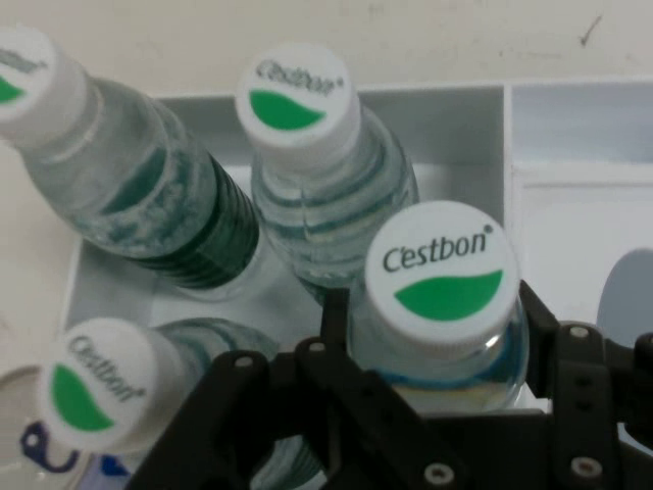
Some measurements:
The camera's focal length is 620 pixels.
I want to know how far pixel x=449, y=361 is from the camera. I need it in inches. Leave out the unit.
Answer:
5.7
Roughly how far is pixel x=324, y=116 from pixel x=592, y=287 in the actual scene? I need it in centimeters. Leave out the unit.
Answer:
14.3
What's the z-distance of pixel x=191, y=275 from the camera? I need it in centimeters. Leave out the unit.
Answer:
28.5
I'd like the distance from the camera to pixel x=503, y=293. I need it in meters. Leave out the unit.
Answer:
0.135
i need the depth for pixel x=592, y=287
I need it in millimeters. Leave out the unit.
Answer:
239
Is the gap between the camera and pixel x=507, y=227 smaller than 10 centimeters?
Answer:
no
